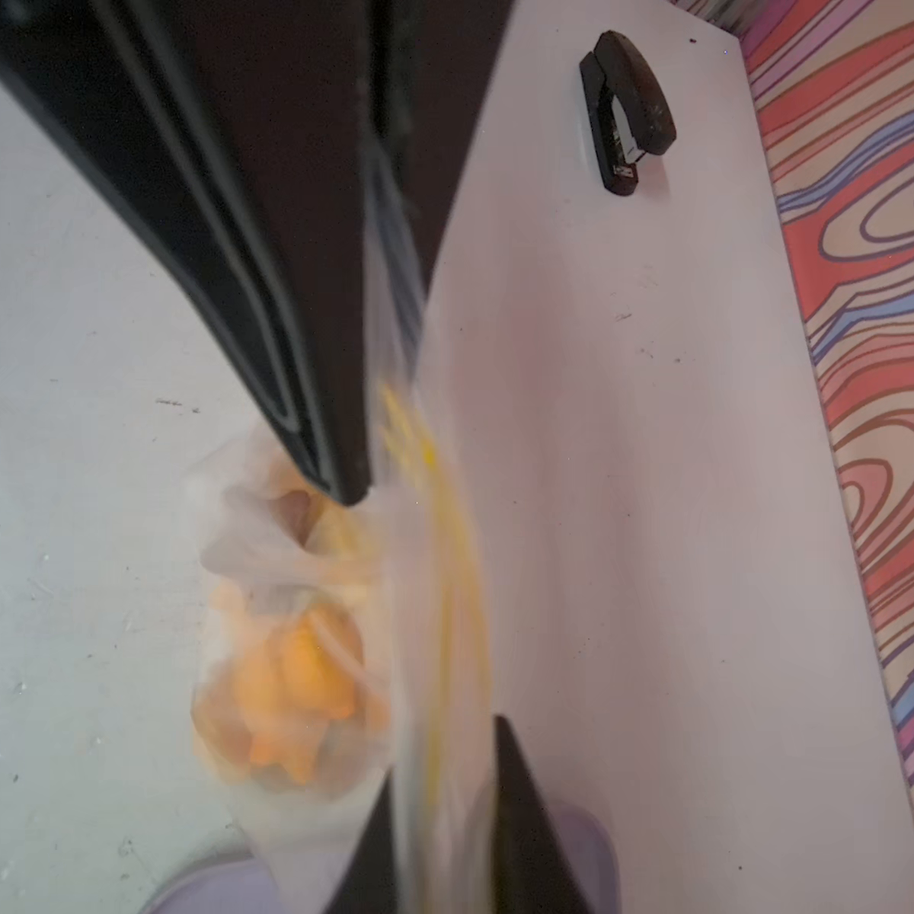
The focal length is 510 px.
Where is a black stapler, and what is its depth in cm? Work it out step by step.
Location: (627, 111)
Opposite edges: (589, 120), (667, 102)
Size in pixels = sqrt((667 - 589)^2 + (120 - 102)^2) = 80 px
Real size: about 5.5 cm
Depth = focal length * real size / size in pixels = 510 * 5.5 / 80 = 35.1 cm
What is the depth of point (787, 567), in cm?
38.1
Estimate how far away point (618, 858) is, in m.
0.272
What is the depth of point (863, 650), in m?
0.399
